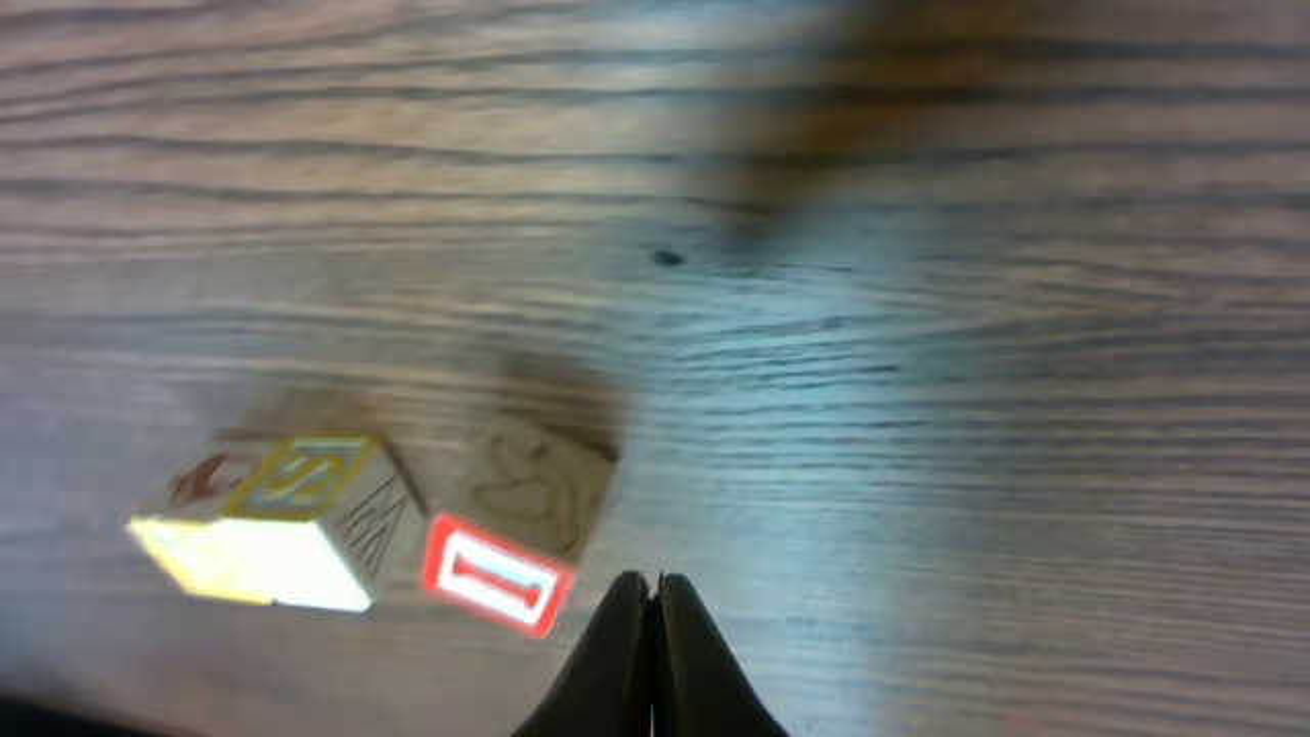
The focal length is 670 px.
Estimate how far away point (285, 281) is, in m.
0.14
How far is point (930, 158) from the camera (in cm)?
9.4
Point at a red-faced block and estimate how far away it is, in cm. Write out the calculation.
Location: (498, 578)
Endpoints: (478, 612), (552, 432)
Size in pixels = sqrt((552 - 478)^2 + (612 - 432)^2) = 195 px
Actual size: about 4.0 cm
Depth = focal length * actual size / size in pixels = 670 * 4.0 / 195 = 13.7 cm
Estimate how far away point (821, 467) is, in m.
0.13
